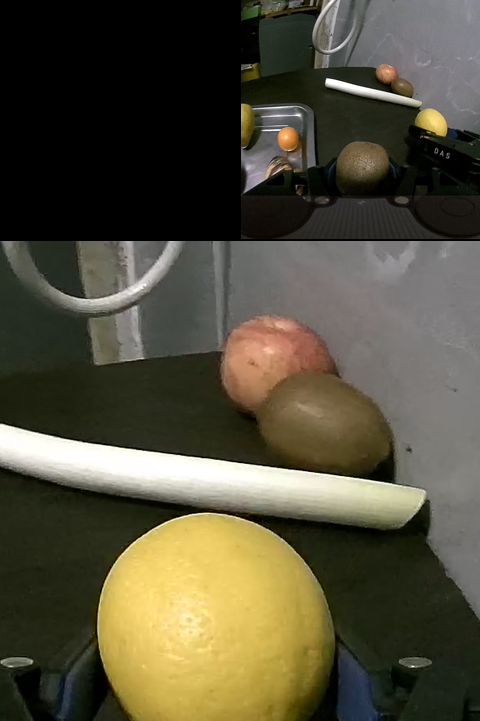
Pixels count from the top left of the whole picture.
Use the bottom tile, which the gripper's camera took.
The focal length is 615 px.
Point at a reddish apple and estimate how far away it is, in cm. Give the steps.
Location: (276, 364)
Edge pixels: (221, 380), (317, 334)
Apparent span = √((317 − 221)² + (380 − 334)²) = 106 px
Real span ≈ 6.0 cm
Depth = focal length × real span / apparent span = 615 × 6.0 / 106 = 34.8 cm
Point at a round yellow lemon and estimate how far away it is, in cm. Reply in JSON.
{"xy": [215, 639], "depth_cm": 10.9}
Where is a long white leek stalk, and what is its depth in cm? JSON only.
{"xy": [178, 472], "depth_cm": 27.5}
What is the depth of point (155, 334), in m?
0.69
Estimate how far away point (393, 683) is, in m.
0.10
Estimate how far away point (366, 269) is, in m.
0.29
